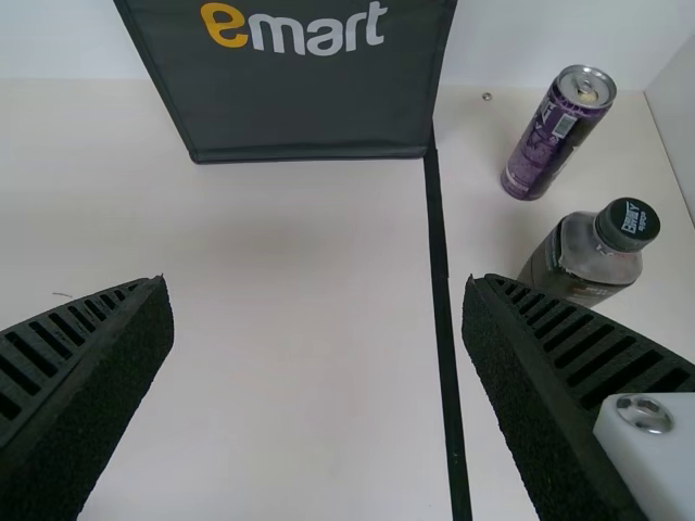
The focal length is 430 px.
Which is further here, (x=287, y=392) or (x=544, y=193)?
(x=544, y=193)

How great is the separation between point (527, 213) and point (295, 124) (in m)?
0.289

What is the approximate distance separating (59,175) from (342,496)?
493 millimetres

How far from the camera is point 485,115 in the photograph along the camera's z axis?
57.2cm

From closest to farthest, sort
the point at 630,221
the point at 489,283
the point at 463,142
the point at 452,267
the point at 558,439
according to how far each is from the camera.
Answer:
1. the point at 558,439
2. the point at 489,283
3. the point at 630,221
4. the point at 452,267
5. the point at 463,142

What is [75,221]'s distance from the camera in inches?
19.37

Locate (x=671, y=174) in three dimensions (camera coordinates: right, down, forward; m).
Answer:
(0.413, -0.110, 0.539)

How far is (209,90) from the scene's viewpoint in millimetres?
417

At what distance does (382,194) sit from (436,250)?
0.094 m

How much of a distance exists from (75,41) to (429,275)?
0.530 m

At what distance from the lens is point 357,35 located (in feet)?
1.174

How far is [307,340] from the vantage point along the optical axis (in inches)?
17.23

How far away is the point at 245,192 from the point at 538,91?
42.6 centimetres

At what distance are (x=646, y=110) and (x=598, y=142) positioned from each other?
10.2cm

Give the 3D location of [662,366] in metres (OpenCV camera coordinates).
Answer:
(0.054, 0.018, 0.073)

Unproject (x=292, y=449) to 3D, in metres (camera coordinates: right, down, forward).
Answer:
(-0.051, 0.176, 0.393)

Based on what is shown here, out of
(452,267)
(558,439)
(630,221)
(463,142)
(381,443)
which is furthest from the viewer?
(463,142)

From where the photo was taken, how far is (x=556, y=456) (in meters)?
0.066

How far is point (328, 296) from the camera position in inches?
18.03

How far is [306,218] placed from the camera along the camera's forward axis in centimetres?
49.8

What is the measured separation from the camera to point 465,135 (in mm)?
557

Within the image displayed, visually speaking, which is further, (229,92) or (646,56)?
(646,56)

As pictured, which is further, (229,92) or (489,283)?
(229,92)
